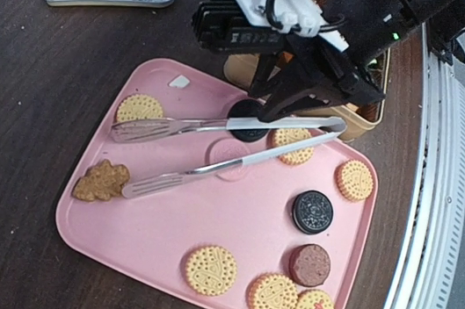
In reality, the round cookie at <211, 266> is 5 cm wide.
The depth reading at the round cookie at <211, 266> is 26 cm.
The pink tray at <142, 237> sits 27 cm from the camera.
